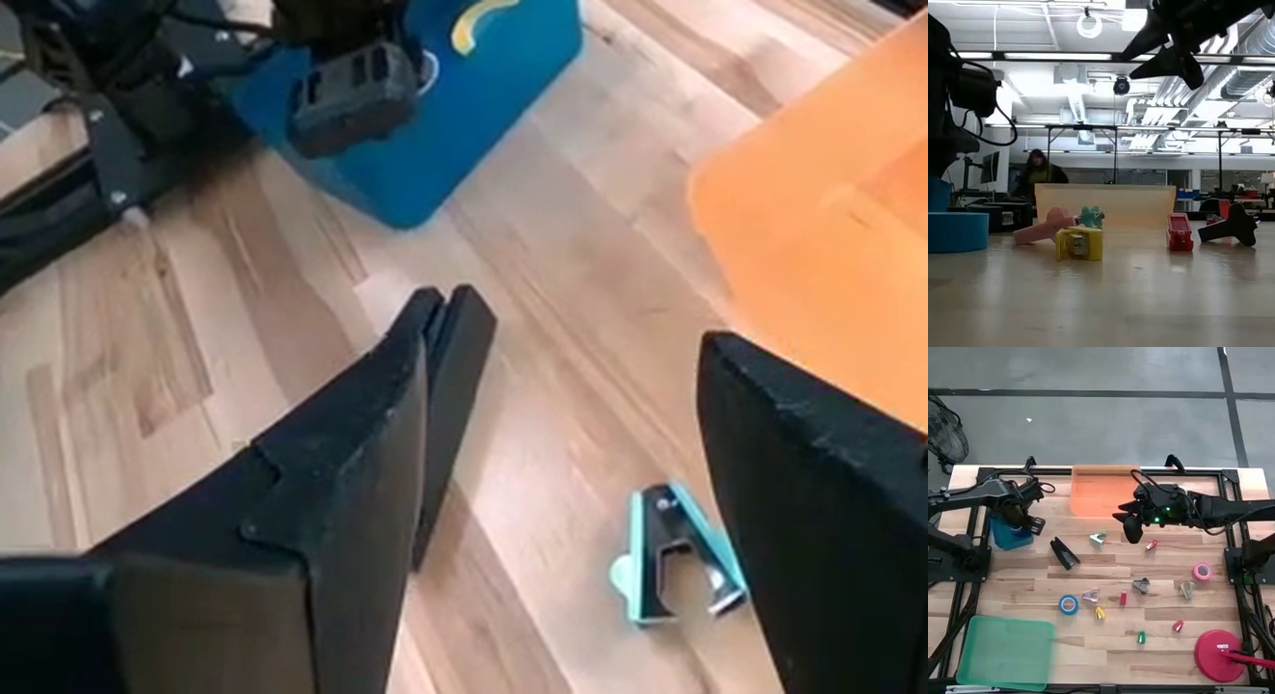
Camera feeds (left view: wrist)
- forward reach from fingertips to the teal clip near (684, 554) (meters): 0.16
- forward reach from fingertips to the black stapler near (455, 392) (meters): 0.23
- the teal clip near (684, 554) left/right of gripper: right
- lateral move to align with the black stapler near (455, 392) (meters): left: 0.03
